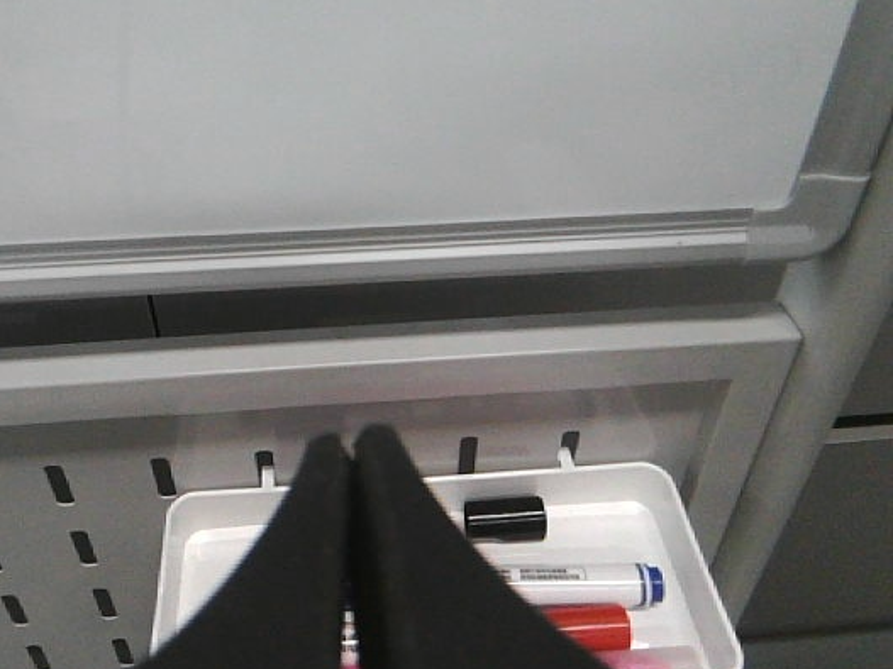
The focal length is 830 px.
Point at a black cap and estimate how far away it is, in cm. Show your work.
Location: (507, 517)
Edges: (465, 518), (546, 518)
Size in the image = 546 − 465 = 81 px
Actual size ≈ 3.2 cm
Depth = focal length × actual size / size in the image = 830 × 3.2 / 81 = 32.8 cm
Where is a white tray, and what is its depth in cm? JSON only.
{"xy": [609, 512], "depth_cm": 33.3}
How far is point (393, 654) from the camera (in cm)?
6.5
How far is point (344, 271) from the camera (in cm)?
25.2
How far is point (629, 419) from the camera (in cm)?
32.1
